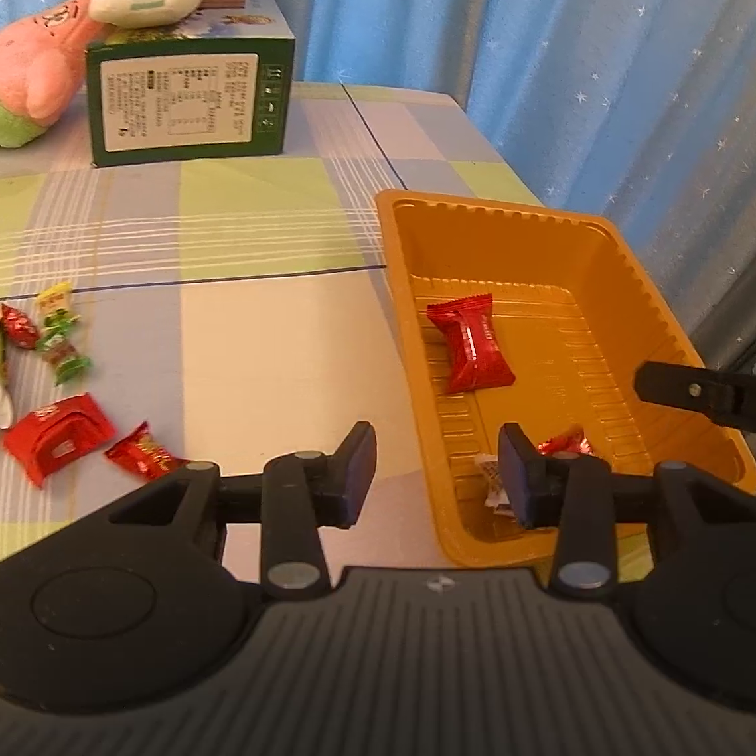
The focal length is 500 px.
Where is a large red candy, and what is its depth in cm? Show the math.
Pixel: (470, 352)
Edges: (457, 299), (482, 388)
Size in pixels = √((482 - 457)² + (388 - 299)²) = 92 px
Actual size ≈ 6.4 cm
Depth = focal length × actual size / size in pixels = 500 × 6.4 / 92 = 34.8 cm
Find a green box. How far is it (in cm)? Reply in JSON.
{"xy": [188, 100], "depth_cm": 39.3}
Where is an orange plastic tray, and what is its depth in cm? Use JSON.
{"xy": [593, 239], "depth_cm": 42.2}
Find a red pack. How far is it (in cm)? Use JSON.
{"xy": [59, 435], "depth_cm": 20.7}
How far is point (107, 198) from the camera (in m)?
0.367
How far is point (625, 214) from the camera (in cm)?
101.9
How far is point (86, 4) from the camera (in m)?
0.366
